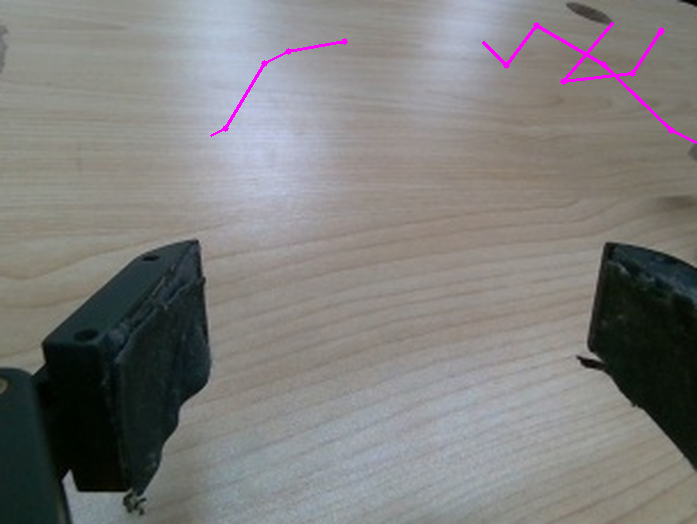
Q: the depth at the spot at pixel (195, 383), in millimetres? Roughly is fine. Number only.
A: 93
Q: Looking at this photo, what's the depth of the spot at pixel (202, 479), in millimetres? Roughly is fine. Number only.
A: 109
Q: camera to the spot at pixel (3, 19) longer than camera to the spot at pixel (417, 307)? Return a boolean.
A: True
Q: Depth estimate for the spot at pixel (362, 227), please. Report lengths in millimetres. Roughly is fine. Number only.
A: 180
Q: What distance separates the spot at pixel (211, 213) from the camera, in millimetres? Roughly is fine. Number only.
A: 167
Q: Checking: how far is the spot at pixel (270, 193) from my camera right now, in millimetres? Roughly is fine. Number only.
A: 182
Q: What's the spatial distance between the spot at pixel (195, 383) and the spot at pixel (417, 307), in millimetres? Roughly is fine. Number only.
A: 84
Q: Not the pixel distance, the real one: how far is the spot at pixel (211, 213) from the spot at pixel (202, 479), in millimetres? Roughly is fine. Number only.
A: 88
